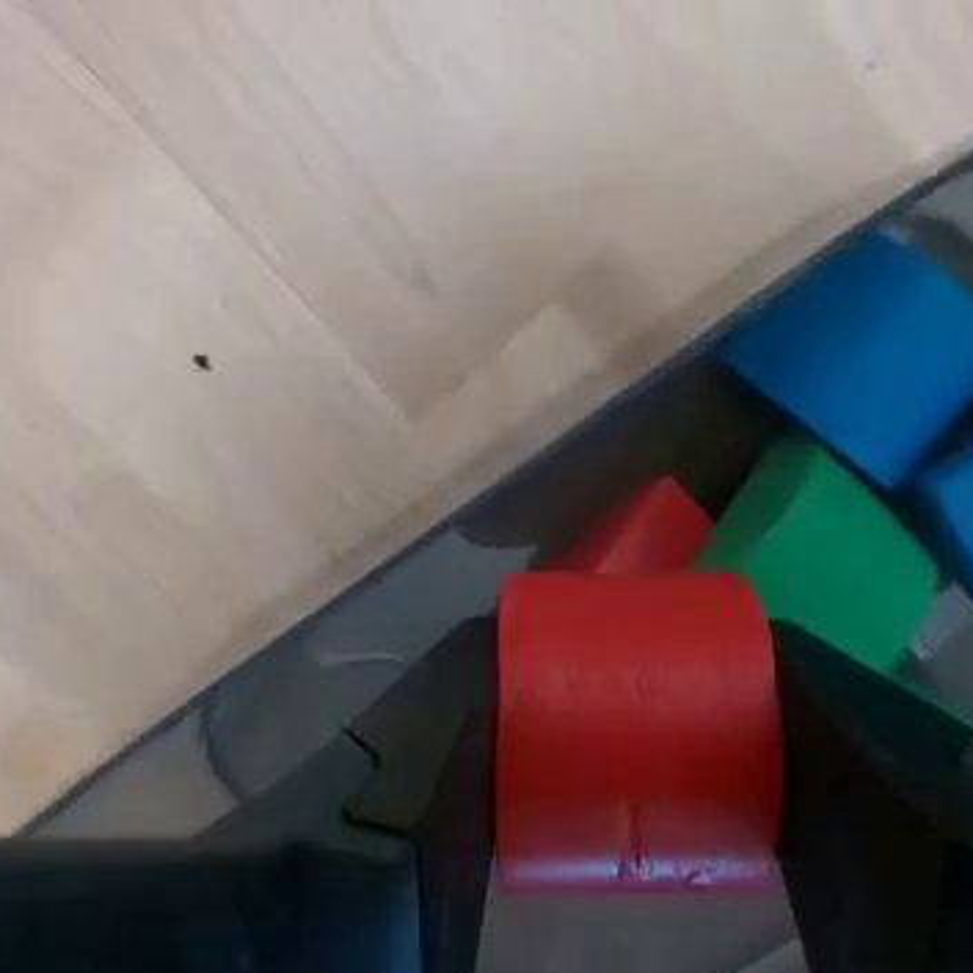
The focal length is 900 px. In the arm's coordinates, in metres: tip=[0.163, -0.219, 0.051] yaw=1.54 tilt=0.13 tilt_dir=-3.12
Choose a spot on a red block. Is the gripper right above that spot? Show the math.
Red block: pixel (638, 723)
Where the gripper would land: (633, 655)
Gap right in the image ≈ -0.001 m
Gap up in the image ≈ 0.001 m
Image right, in the arm's axes = (cos(yaw), sin(yaw)) = (cos(1.54), sin(1.54)) = (0.031, 1.000)
Image up, in the arm's axes = (-sin(yaw), cos(yaw)) = (-1.000, 0.031)
Move = gap right × image right + gap up × image up = -0.001 × (0.031, 1.000) + 0.001 × (-1.000, 0.031) = (-0.001, -0.001) m
New position = tip + move = (0.163, -0.219) + (-0.001, -0.001) = (0.162, -0.220) m
Length of the move = √((-0.001)² + (-0.001)²) = 0.001 m
Lined up (within 0.02 m)? 0.001 < 0.02, so yes
